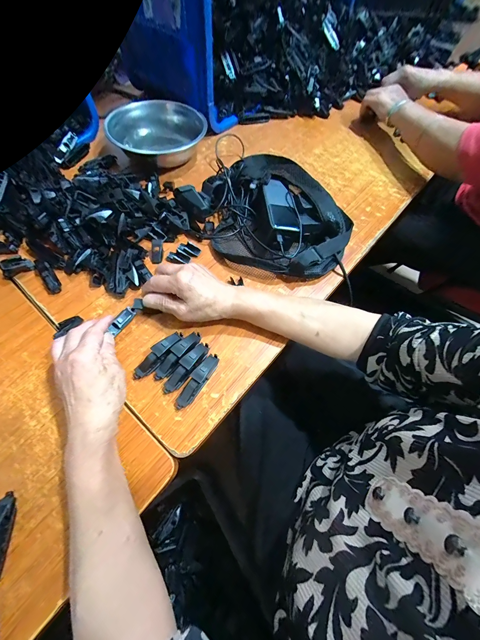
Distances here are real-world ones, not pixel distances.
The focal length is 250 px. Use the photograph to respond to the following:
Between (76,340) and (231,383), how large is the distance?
0.197 meters

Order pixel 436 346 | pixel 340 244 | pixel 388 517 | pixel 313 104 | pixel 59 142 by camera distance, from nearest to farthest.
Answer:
pixel 388 517
pixel 436 346
pixel 340 244
pixel 59 142
pixel 313 104

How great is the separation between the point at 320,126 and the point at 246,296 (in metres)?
0.606

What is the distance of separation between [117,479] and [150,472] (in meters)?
0.044

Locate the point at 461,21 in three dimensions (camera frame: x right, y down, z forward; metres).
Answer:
(0.889, -1.198, 1.019)

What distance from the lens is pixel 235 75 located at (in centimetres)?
63.3

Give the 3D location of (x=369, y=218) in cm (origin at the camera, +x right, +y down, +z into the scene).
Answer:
(26.2, -20.5, 51.5)

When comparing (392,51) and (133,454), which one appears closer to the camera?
(133,454)

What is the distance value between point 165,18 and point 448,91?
2.506 feet

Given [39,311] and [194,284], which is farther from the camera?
[39,311]

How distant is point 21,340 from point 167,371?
221 mm

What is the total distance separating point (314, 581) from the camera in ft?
0.688

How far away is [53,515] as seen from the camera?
0.271 metres

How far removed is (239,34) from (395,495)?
0.941 meters

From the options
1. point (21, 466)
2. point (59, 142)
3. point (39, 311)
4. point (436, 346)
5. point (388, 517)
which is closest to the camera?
point (388, 517)

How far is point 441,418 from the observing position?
0.775ft

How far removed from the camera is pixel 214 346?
0.361m

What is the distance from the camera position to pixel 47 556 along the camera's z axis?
25.6cm

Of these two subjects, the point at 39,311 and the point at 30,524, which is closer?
the point at 30,524

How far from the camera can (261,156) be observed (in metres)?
0.516

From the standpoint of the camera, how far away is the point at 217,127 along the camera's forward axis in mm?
611

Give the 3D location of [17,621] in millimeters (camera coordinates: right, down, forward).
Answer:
(-206, 278, 235)

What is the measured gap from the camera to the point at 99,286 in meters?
0.404
